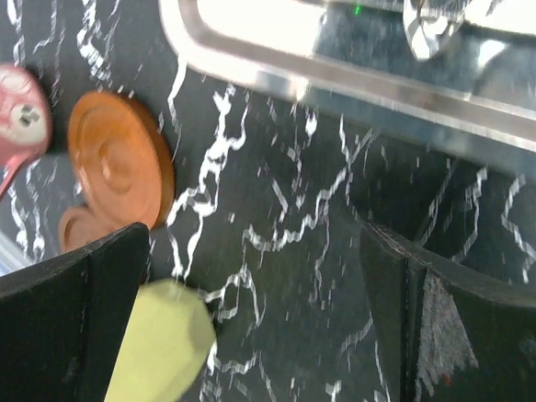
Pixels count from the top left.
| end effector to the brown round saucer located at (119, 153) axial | 10.5 cm |
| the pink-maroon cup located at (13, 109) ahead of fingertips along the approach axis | 14.9 cm |
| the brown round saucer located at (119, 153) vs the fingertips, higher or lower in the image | Higher |
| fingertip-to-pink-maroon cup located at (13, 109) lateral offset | 19.4 cm to the left |
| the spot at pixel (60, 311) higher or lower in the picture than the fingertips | Lower |
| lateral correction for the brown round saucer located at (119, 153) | Left |
